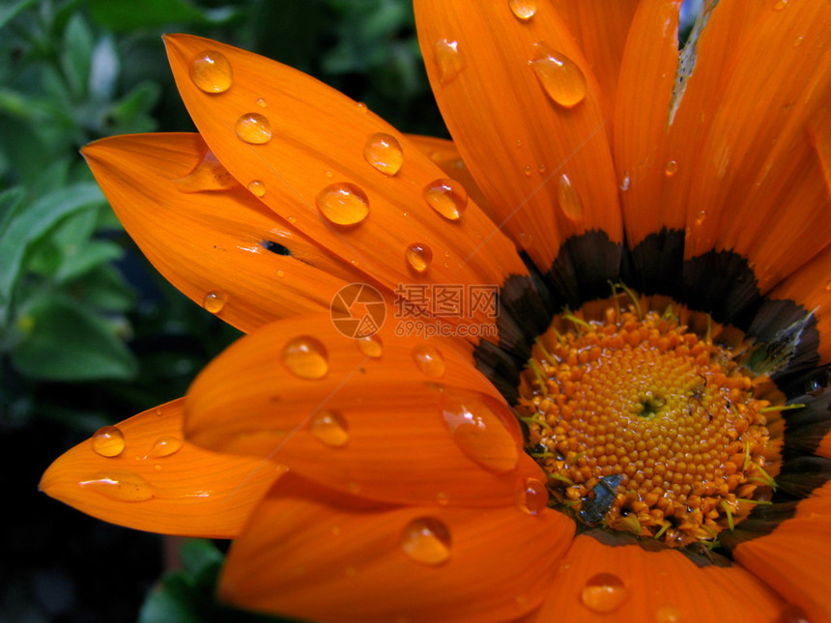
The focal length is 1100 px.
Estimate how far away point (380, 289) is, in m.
0.090
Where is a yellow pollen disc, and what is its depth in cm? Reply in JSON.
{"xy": [645, 426], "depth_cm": 9.9}
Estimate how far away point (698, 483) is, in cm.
9.8
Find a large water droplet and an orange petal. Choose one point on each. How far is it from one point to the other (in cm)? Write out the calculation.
Large water droplet: pixel (480, 431), depth ≈ 8.2 cm
Orange petal: pixel (339, 171), depth ≈ 8.8 cm
Gap in the image plane ≈ 2.3 cm
Depth gap = 8.8 − 8.2 = 0.6 cm
Distance = √(gap in the image plane² + depth gap²) = √(2.3² + 0.6²) = 2.4 cm
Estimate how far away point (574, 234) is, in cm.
10.4
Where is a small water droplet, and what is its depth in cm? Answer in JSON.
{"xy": [120, 487], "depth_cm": 8.1}
